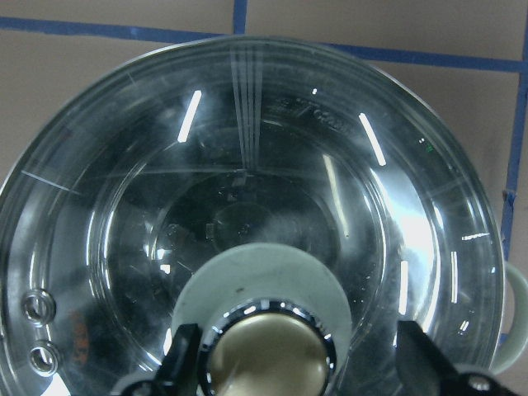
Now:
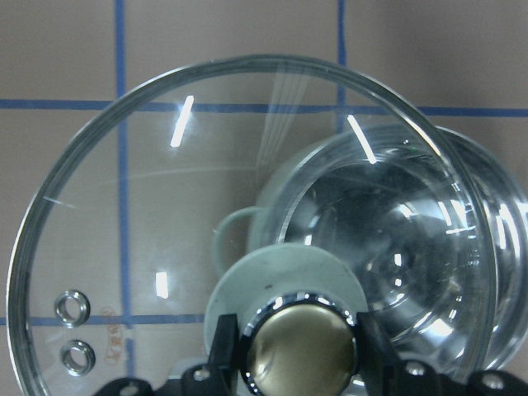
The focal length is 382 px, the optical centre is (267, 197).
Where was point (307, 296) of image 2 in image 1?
moved
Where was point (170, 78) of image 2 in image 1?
moved
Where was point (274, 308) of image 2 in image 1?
moved
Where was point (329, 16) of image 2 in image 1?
out of view
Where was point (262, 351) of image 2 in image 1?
moved
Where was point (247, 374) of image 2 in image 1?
moved
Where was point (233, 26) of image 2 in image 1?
out of view
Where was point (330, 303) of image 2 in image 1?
moved
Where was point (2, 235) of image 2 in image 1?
out of view
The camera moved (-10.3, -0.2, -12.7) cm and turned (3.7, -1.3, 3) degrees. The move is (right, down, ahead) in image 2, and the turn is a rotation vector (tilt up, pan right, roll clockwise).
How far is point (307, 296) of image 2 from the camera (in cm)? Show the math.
Match in image 1: it moved, so can't triangulate
Depth ~ 13.9 cm
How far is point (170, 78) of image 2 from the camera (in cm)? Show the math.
Match in image 1: it moved, so can't triangulate
Depth ~ 18.4 cm
